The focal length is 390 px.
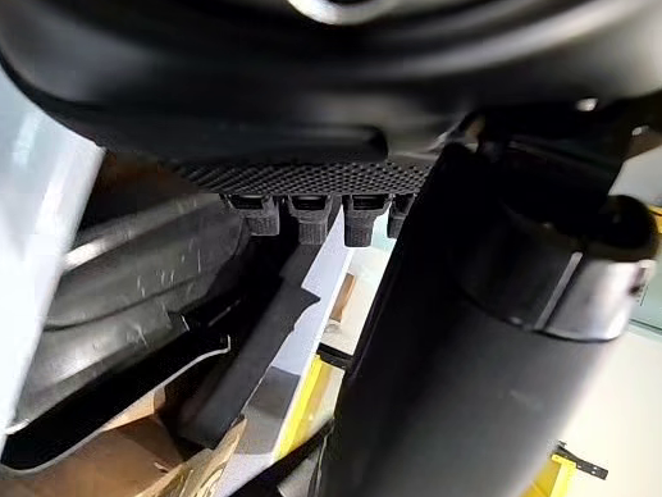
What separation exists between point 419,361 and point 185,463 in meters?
0.31

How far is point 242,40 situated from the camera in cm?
5.1

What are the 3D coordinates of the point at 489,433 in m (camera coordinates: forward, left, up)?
(0.063, -0.027, -0.031)

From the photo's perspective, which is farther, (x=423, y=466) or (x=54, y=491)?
(x=54, y=491)

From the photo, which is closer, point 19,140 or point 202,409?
point 19,140

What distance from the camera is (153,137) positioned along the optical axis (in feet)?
0.21

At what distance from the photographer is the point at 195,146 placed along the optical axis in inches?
2.60

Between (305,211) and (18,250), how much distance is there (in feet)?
0.30

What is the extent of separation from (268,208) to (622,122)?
10.0 cm

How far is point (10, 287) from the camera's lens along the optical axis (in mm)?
121

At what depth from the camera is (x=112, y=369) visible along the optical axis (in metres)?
0.26

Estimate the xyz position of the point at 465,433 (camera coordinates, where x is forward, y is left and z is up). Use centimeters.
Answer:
(6.4, -2.3, -3.2)

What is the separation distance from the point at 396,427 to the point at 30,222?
4.88 inches

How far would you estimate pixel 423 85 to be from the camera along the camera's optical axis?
0.05 meters

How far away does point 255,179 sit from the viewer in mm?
93

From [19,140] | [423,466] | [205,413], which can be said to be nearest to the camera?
[423,466]

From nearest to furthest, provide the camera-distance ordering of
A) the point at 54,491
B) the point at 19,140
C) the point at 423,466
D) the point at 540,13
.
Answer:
the point at 540,13
the point at 423,466
the point at 19,140
the point at 54,491

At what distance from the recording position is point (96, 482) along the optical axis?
0.24 metres

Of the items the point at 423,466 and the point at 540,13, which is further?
the point at 423,466

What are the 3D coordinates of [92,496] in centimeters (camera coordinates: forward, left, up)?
(23.5, 14.9, -15.4)

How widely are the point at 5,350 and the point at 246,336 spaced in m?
0.24

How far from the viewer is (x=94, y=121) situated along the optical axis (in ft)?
0.21
